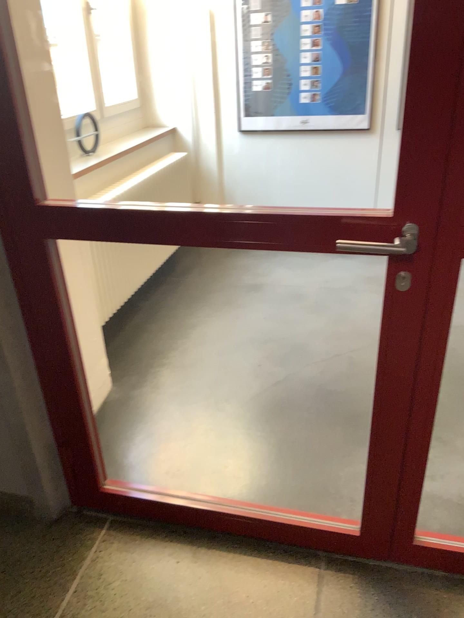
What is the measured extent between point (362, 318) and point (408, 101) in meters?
2.05

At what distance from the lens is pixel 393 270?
1.17 meters

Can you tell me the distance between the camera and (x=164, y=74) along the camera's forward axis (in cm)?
369

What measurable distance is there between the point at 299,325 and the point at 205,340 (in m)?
0.54

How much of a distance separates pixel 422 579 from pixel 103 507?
1.06m

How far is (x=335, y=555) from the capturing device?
163 centimetres

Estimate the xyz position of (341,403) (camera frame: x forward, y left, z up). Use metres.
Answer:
(2.31, -0.48, -0.43)

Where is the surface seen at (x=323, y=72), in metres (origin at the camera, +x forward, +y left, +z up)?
(3.36, -0.59, 1.52)

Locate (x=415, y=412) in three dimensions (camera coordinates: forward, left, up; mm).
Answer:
(1321, -467, -270)

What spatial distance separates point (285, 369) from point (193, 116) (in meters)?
2.17

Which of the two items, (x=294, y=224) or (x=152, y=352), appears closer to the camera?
(x=294, y=224)

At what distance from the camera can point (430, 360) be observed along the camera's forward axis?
124 centimetres

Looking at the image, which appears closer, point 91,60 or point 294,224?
point 294,224

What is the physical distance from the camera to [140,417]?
226cm

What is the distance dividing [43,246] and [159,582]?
1.05m

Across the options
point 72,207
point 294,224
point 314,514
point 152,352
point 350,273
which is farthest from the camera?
point 350,273

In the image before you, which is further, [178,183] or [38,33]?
[178,183]

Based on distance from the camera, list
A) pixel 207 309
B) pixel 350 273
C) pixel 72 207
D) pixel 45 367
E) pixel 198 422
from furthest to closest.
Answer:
pixel 350 273
pixel 207 309
pixel 198 422
pixel 45 367
pixel 72 207

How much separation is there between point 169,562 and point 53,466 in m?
0.50

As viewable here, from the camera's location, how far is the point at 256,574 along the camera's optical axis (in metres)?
1.58

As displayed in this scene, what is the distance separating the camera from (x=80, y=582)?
1582 millimetres

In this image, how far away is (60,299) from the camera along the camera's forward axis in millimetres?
1436

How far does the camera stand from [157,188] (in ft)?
11.1
